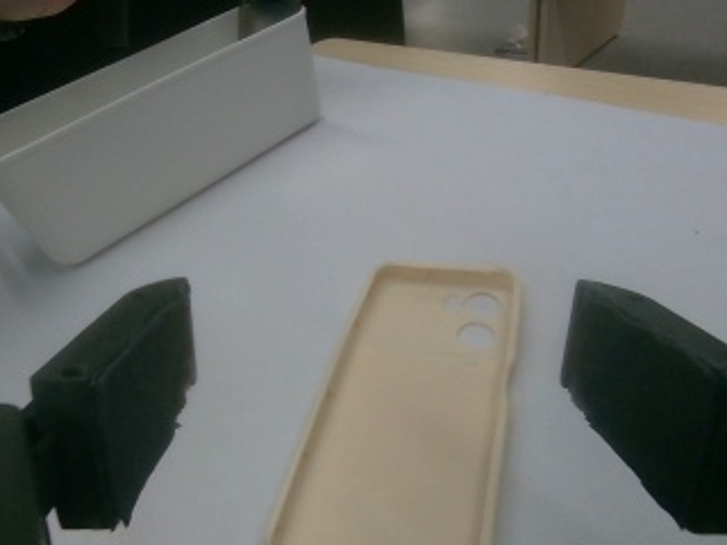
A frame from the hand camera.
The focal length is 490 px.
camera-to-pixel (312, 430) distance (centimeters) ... 21.8
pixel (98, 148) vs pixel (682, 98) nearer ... pixel (98, 148)
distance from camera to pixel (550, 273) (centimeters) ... 26.9
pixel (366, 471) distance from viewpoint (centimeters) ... 20.4
